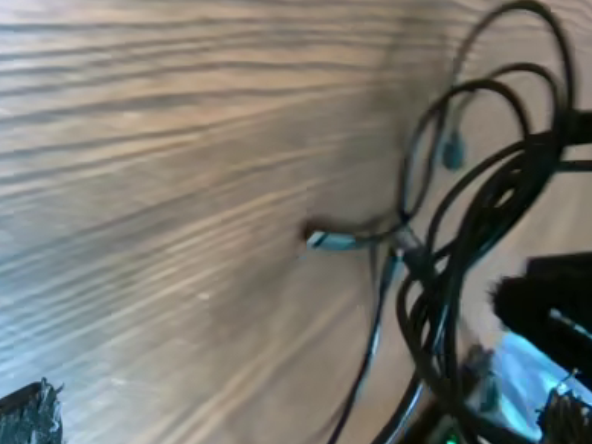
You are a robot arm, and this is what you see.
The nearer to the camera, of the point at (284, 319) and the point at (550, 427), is the point at (550, 427).
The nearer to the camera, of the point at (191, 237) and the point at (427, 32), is the point at (191, 237).
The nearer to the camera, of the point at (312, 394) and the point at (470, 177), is the point at (312, 394).
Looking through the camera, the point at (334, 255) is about 10.2 inches away.
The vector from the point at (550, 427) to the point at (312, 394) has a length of 8.1 inches.
